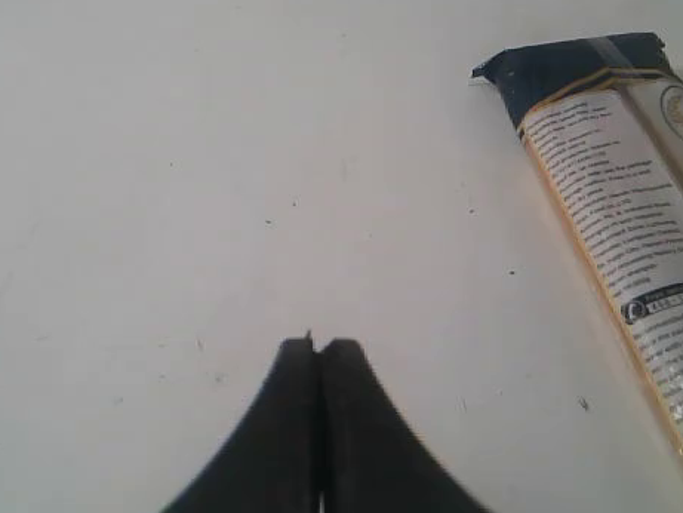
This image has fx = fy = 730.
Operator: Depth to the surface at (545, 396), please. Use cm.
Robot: Approx. 26.1 centimetres.
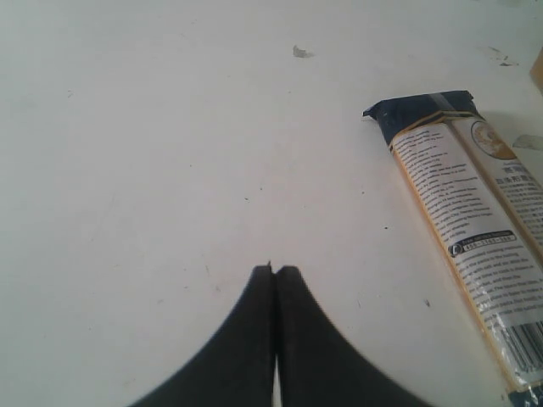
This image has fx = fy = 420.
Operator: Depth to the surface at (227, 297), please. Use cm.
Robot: Approx. 25.6 centimetres.
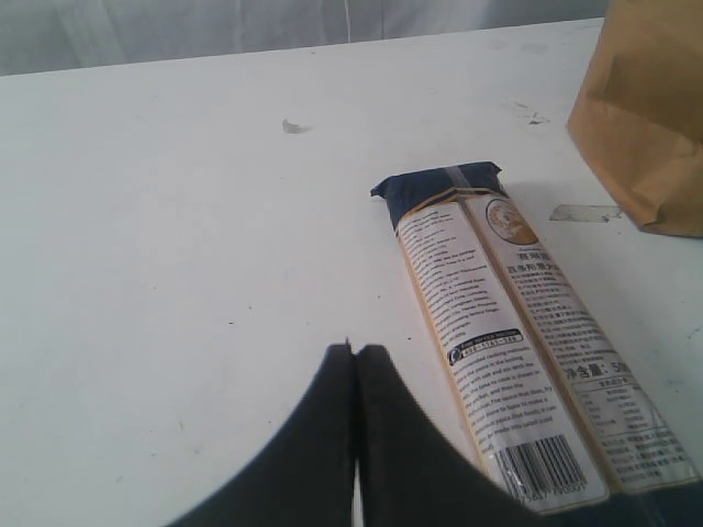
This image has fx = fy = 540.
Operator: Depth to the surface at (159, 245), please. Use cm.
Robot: Approx. 38.6 centimetres.
